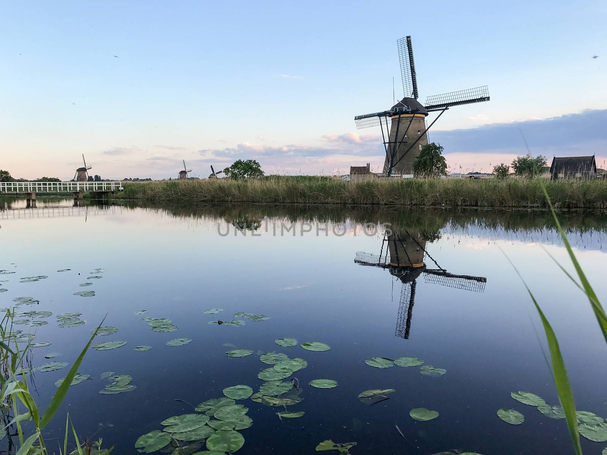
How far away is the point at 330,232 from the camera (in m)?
9.30

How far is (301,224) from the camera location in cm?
1078

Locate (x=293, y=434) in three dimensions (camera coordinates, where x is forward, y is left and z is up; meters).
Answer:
(1.97, 0.05, -1.01)

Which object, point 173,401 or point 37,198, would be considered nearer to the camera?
point 173,401

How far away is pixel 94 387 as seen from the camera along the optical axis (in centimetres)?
240

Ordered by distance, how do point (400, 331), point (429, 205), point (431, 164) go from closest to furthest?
1. point (400, 331)
2. point (429, 205)
3. point (431, 164)

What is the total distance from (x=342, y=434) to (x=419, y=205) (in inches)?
575

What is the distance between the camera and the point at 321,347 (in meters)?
2.96

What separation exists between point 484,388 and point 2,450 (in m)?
2.52

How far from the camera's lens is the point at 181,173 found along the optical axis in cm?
5344

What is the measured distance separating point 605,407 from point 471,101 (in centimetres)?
2529

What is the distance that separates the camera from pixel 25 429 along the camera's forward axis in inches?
80.3

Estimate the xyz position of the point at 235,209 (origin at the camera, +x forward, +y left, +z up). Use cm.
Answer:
(1678, 284, 76)

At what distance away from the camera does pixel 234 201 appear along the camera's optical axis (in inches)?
811

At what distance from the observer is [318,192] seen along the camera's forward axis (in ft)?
58.6

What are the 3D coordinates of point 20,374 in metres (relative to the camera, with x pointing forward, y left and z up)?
(2.52, 1.76, -0.92)

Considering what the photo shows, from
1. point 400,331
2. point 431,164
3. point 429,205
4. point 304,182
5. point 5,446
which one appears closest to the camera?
point 5,446

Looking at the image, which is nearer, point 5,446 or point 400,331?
point 5,446

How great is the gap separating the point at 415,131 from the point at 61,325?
25.4 metres

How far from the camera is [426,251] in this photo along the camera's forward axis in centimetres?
677

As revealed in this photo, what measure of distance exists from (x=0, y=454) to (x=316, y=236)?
7.04m

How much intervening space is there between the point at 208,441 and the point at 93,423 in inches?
25.4

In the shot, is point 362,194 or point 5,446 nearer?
point 5,446
